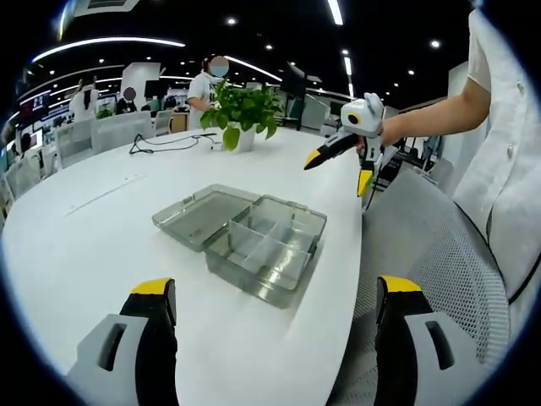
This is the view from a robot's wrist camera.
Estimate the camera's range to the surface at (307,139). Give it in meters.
1.330 meters.
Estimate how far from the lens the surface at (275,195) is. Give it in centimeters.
41.5 centimeters.
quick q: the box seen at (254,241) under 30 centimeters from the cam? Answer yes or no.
Yes.
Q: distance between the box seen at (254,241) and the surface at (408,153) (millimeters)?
3385 millimeters.
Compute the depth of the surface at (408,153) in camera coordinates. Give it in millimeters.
2415 millimeters.
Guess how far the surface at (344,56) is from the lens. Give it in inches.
117.1 inches.
